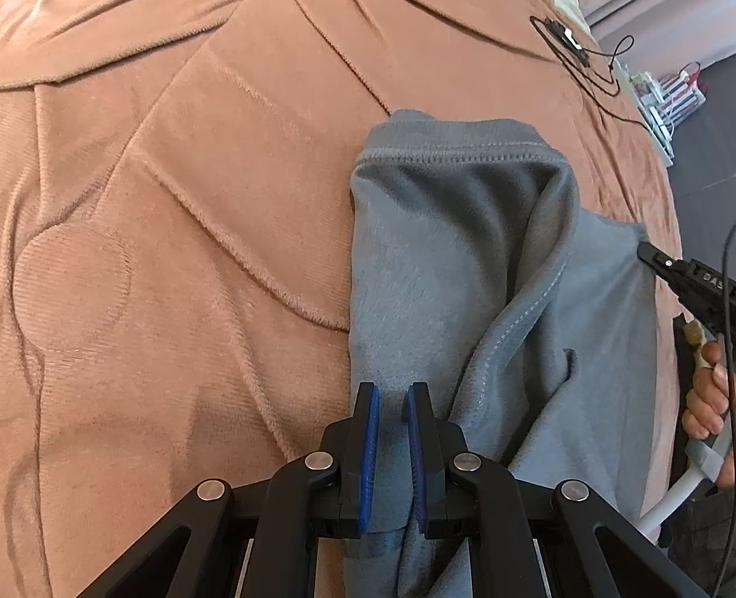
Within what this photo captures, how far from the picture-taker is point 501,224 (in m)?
0.15

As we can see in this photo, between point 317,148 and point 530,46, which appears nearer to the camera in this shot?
point 317,148

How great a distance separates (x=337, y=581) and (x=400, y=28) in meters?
0.37

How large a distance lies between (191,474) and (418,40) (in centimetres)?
32.6

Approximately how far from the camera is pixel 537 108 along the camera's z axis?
29.8 cm

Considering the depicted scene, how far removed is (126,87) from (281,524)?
0.628 feet

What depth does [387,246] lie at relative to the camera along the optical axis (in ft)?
0.47

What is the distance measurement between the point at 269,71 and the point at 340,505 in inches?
7.93

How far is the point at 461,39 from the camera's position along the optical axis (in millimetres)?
270

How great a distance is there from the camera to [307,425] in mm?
129

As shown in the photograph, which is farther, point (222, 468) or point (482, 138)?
point (482, 138)

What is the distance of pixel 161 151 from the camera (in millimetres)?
124

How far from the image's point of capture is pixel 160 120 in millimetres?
126

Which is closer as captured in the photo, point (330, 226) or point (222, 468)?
point (222, 468)

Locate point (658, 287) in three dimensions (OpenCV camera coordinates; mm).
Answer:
(398, -16, 360)

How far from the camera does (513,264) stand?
154 mm

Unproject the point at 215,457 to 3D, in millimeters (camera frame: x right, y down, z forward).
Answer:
(-56, 57, 110)

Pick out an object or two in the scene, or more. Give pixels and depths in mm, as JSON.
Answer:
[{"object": "small grey fleece garment", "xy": [463, 271], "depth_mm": 149}, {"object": "orange-brown blanket", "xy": [160, 161], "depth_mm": 123}]
